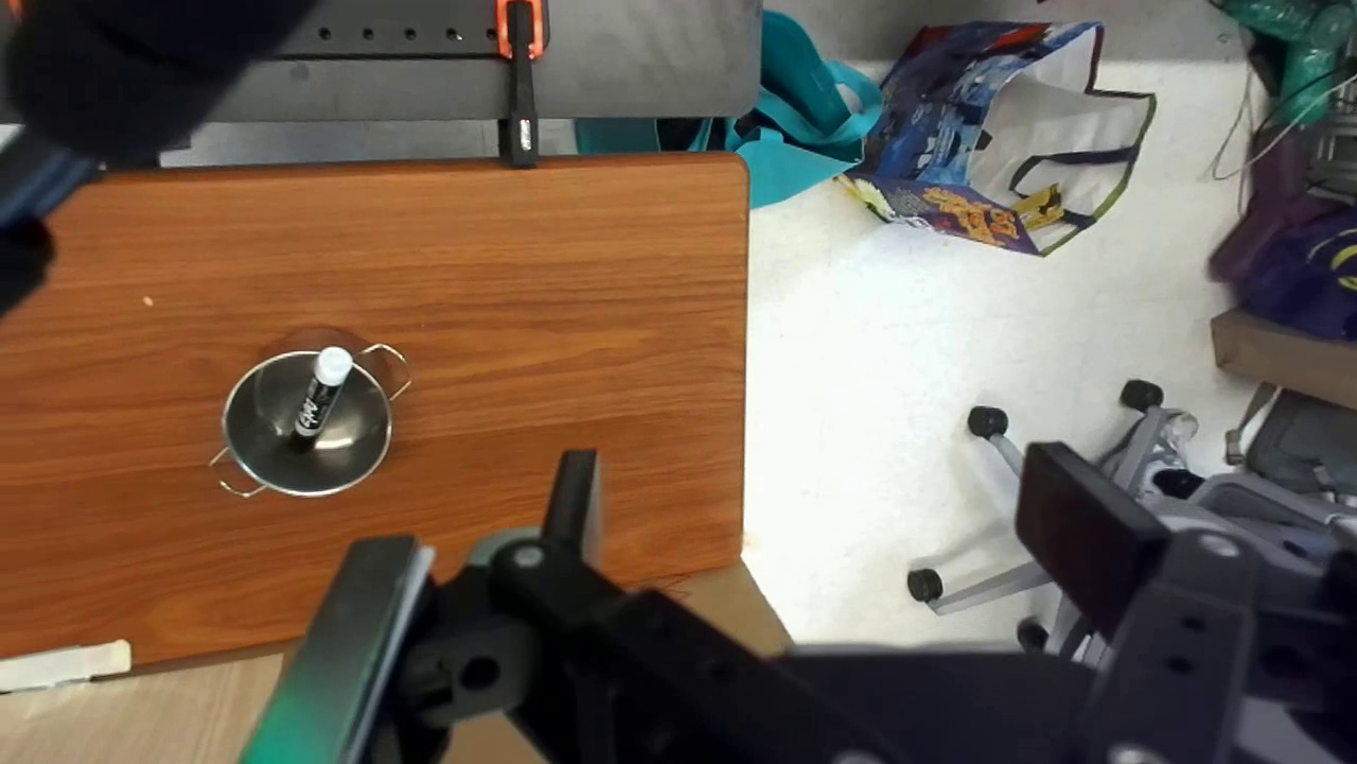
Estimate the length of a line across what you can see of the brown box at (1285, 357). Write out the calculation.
Physical size ≈ 11.9 cm
Edge pixels: (1277, 386), (1293, 331)
Size in the image = √((1293 - 1277)² + (386 - 331)²) = 57 px
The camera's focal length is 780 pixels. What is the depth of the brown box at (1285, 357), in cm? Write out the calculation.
Distance = focal length · physical size / size in the image = 780 · 11.9 / 57 = 162.8 cm
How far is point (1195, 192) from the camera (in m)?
1.513
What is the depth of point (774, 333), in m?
1.384
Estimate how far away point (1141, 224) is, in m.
1.501
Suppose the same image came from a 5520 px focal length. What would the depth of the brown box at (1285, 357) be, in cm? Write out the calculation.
Distance = focal length · physical size / size in the image = 5520 · 11.9 / 57 = 1152.4 cm
